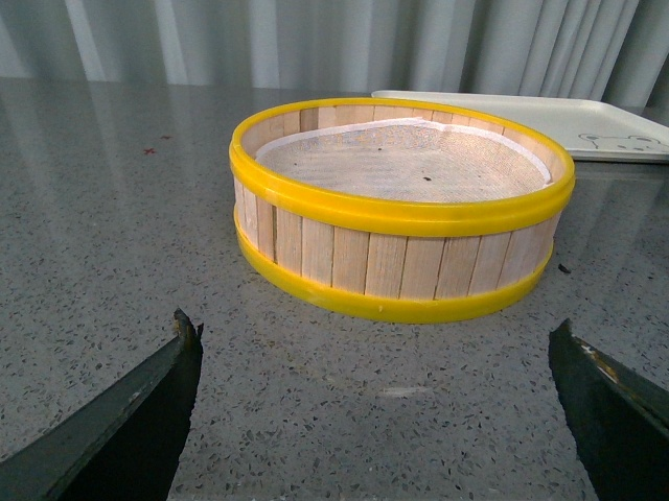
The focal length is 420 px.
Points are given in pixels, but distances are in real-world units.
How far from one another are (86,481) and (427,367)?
0.151 metres

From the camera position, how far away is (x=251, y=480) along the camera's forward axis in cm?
14.1

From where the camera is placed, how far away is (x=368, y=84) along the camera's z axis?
714mm

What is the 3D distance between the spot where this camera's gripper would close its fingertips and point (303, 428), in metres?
0.076

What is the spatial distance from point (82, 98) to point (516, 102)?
0.683 metres

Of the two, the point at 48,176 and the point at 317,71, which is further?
the point at 317,71

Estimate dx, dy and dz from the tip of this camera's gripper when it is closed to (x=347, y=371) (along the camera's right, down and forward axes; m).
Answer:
(-0.003, 0.030, 0.084)

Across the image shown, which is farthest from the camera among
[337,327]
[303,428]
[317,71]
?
[317,71]

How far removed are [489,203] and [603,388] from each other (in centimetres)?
12.0

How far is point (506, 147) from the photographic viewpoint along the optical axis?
1.056 ft

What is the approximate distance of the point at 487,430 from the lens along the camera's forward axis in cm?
16.1

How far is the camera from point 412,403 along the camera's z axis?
171mm

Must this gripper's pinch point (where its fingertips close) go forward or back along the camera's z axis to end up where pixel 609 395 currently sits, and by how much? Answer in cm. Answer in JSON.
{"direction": "back", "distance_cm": 2.2}

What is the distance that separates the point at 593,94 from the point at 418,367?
0.755 meters

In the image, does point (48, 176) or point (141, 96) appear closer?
point (48, 176)

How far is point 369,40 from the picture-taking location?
675mm

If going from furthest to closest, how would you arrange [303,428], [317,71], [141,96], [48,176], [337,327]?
[317,71]
[141,96]
[48,176]
[337,327]
[303,428]

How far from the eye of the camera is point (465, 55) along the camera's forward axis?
712mm

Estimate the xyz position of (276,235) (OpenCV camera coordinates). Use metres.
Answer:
(-0.030, -0.011, 0.218)

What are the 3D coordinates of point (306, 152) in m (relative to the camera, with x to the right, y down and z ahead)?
(-0.022, -0.085, 0.342)

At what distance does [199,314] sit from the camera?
0.700 feet

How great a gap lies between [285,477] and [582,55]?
2.646 ft

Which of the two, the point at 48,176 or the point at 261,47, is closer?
the point at 48,176

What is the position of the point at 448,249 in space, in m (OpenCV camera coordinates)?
(0.053, -0.003, 0.193)

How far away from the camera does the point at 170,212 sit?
1.010 ft

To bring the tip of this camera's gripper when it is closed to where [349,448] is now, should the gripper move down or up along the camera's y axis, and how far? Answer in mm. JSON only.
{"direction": "down", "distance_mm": 49}
